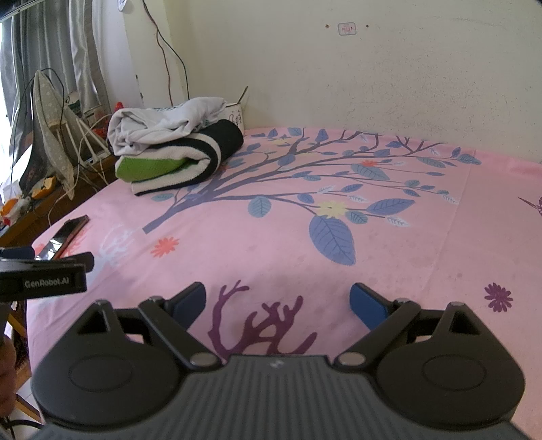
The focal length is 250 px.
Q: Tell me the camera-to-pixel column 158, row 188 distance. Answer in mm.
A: 376 millimetres
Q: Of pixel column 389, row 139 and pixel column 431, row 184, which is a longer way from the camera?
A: Pixel column 389, row 139
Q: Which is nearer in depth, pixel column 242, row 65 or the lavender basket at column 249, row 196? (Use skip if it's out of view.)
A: skip
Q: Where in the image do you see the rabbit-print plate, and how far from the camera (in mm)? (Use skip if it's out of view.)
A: skip
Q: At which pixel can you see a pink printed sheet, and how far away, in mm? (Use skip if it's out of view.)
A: column 389, row 244, 192 millimetres
